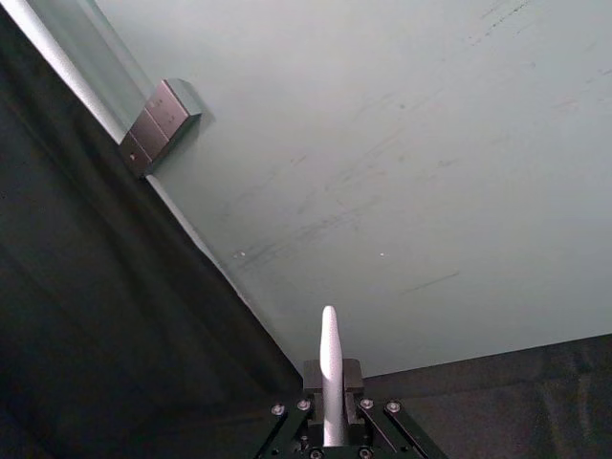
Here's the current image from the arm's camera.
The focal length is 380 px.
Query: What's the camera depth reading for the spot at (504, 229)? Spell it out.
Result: Sixty centimetres.
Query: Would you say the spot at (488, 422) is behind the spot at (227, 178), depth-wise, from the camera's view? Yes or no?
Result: No.
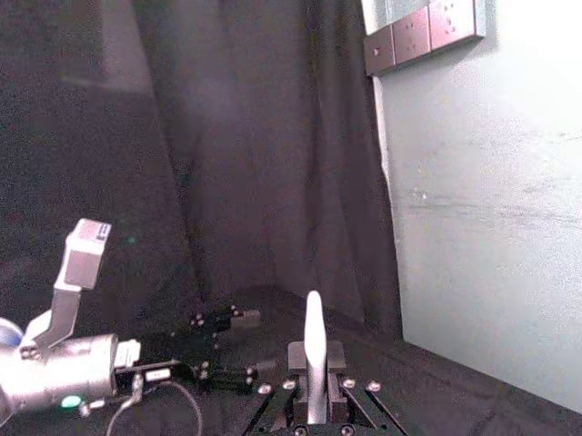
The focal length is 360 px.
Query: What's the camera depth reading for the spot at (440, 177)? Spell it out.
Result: Seventy-seven centimetres.
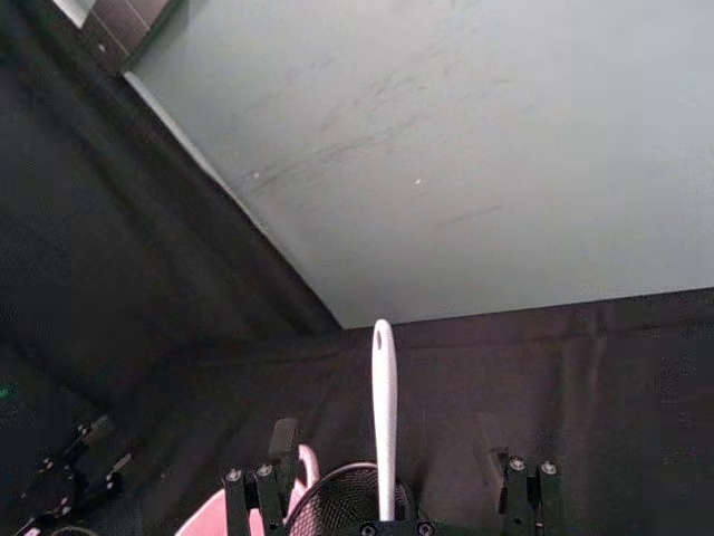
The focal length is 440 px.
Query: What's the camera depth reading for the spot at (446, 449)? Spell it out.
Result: Thirty-seven centimetres.
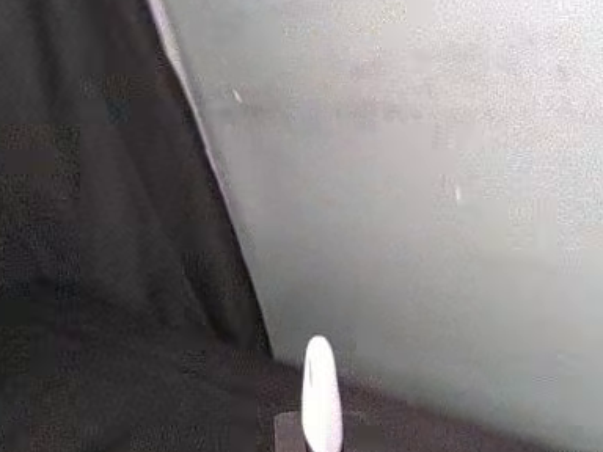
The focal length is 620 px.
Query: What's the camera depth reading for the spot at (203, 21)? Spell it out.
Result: Eighty-five centimetres.
